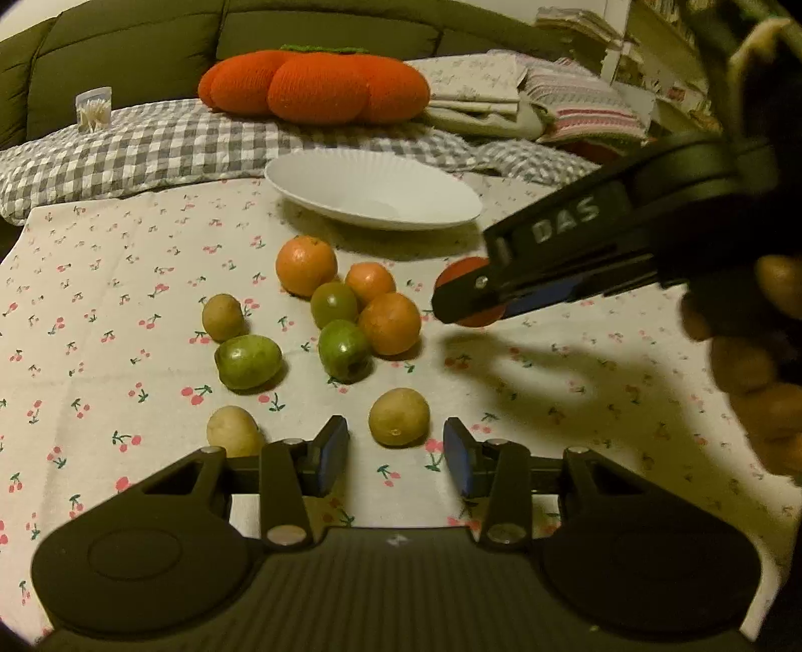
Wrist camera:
Q: Which horizontal direction in the frame leads the brownish-yellow round fruit located at (399, 413) to the yellow-green fruit located at (224, 322)?
A: left
Q: Is the measured width of the brownish-yellow round fruit located at (399, 413) above 0.01 meters? (yes/no)
A: Yes.
